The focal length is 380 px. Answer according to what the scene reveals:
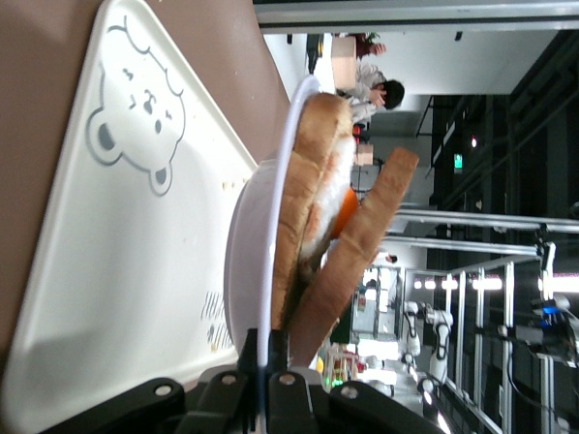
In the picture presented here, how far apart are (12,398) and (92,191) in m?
0.12

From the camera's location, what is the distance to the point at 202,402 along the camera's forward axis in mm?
104

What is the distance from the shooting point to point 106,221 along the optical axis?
0.24 meters

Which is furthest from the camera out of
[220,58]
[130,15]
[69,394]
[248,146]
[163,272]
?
[248,146]

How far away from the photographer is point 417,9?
42.6 centimetres

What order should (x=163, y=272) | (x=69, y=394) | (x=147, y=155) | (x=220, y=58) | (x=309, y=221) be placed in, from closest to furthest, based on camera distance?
(x=309, y=221) → (x=69, y=394) → (x=147, y=155) → (x=163, y=272) → (x=220, y=58)

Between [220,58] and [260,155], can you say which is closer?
[220,58]

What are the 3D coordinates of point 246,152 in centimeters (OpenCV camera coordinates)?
(-5.6, -8.3, 48.9)

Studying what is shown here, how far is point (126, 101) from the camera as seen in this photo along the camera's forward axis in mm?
257

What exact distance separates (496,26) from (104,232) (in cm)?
47.2

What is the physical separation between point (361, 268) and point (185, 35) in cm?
27.6

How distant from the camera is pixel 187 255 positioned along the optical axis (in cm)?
35.9

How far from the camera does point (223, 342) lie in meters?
0.47

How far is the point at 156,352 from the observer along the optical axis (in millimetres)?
311

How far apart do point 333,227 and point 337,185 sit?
2.1 centimetres

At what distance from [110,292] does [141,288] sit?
1.44 inches

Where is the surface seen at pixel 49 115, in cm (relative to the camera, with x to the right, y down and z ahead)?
(-12.7, -5.3, 19.8)

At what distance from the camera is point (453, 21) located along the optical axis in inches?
17.15

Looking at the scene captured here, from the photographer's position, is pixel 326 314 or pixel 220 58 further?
pixel 220 58

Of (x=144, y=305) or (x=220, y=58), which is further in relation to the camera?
(x=220, y=58)

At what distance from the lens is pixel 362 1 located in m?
0.44

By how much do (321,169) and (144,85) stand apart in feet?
0.60

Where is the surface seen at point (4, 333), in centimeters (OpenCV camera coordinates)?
(-13.7, 5.6, 17.8)
